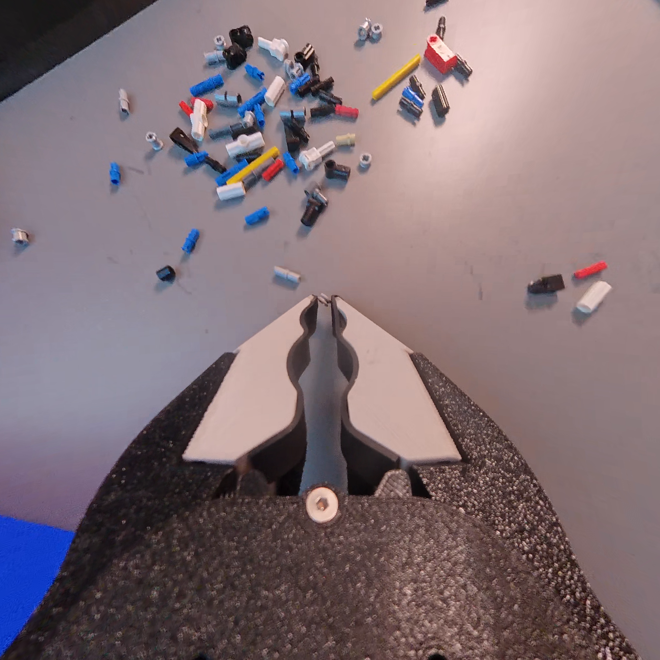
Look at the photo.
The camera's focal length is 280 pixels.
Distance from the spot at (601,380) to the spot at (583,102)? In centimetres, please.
around 16.4 cm
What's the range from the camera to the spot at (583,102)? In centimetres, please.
around 16.6 cm
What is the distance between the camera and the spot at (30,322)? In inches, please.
around 7.0 in
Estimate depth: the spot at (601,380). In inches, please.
around 5.6 in
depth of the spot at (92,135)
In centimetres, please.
around 19.6 cm
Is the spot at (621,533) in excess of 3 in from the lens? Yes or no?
yes
